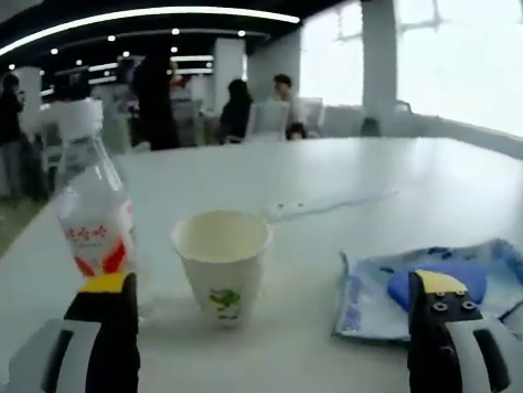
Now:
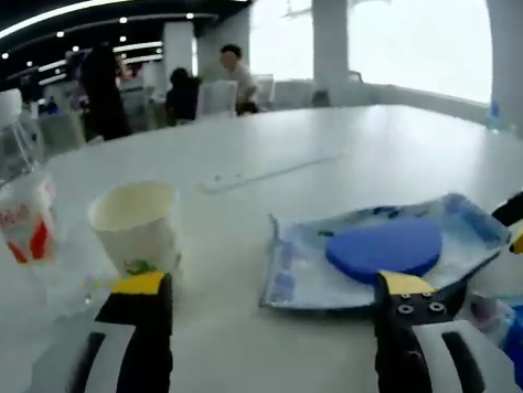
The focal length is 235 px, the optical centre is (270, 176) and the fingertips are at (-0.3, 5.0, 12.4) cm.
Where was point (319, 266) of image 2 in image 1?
[381, 300]
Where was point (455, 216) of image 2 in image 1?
[499, 261]
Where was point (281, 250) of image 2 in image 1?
[351, 284]
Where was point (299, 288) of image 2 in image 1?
[365, 320]
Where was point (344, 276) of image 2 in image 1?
[402, 310]
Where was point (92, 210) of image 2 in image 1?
[175, 234]
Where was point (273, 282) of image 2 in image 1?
[343, 314]
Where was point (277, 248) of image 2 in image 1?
[347, 283]
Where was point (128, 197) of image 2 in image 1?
[217, 226]
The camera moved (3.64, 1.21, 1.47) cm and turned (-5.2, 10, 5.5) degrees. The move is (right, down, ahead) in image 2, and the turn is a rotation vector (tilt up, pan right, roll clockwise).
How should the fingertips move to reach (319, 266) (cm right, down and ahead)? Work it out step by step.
In image 1: (381, 300)
Lens distortion: too large to triangulate
Depth by eye ≈ 17.3 cm
Right of the camera ≈ 3.9 cm
Down from the camera ≈ 7.2 cm
Offset = (right, down, depth) − fingertips = (3.9, 7.2, 17.3) − (-0.3, 5.0, 12.4) = (4.2, 2.2, 4.9) cm
Between the fingers? no
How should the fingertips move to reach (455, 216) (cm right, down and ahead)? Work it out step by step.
In image 1: (499, 261)
Lens distortion: too large to triangulate
Depth by eye ≈ 17.3 cm
Right of the camera ≈ 18.0 cm
Down from the camera ≈ 4.0 cm
Offset = (right, down, depth) − fingertips = (18.0, 4.0, 17.3) − (-0.3, 5.0, 12.4) = (18.3, -1.0, 4.9) cm
Between the fingers? no
